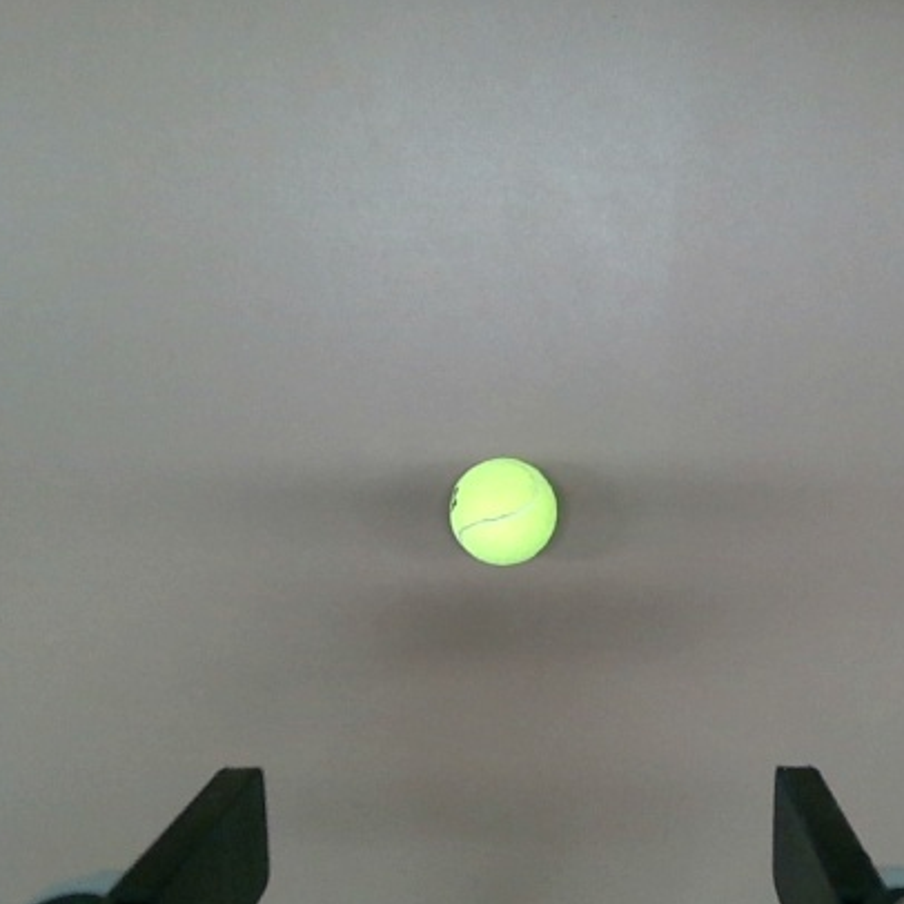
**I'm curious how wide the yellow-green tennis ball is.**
The true width of the yellow-green tennis ball is 0.064 m.

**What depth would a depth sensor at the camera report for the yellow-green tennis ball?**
The yellow-green tennis ball appears at a camera distance of 0.499 m.

